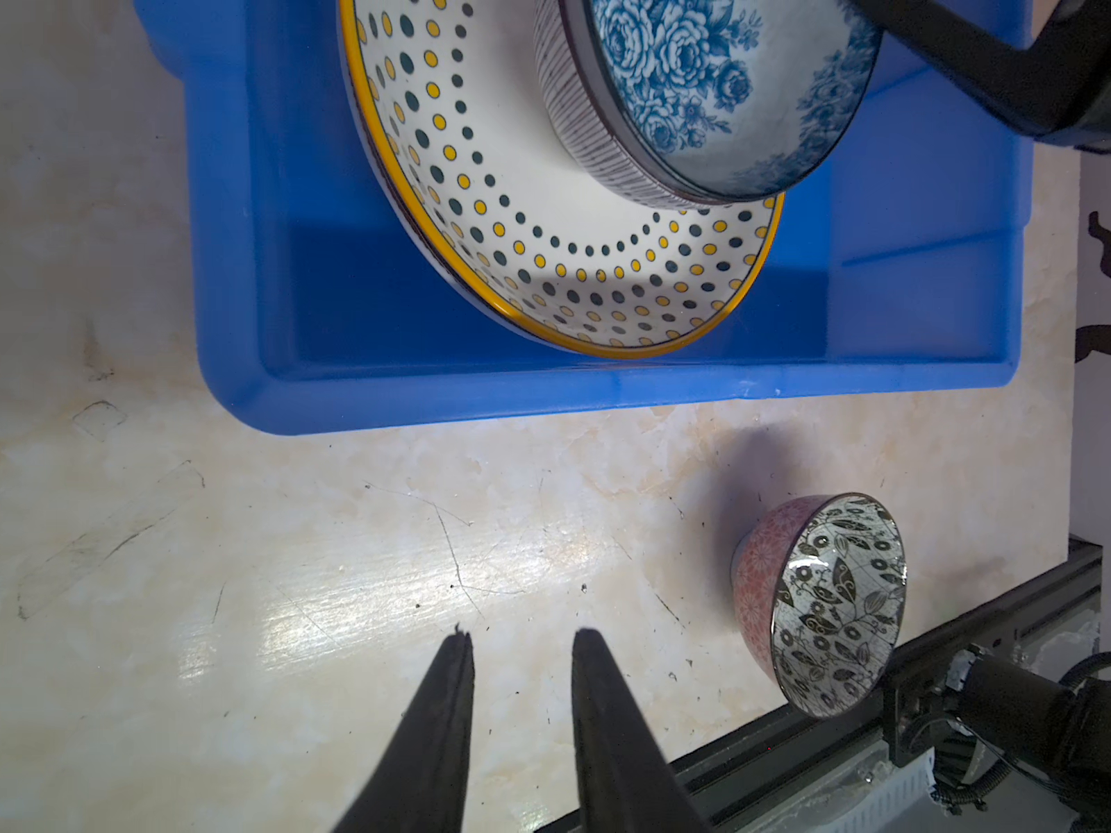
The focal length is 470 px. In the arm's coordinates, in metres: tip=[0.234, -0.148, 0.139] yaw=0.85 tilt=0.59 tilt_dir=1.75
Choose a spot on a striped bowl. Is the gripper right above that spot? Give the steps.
Striped bowl: pixel (573, 136)
Going straight down, the gripper lands at: (399, 513)
Error right in the image ~ 0.046 m
Error up in the image ~ 0.135 m
Image right, in the arm's axes = (cos(yaw), sin(yaw)) = (cos(0.85), sin(0.85)) = (0.660, 0.751)
Image up, in the arm's axes = (-sin(yaw), cos(yaw)) = (-0.751, 0.660)
Move = error right * image right + error up * image up = 0.046 * (0.660, 0.751) + 0.135 * (-0.751, 0.660) = (-0.071, 0.124) m
New position = tip + move = (0.234, -0.148) + (-0.071, 0.124) = (0.163, -0.024) m
Distance to move = sqrt((-0.071)**2 + 0.124**2) = 0.143 m
Lined up (within 0.02 m)? 0.143 >= 0.02, so no
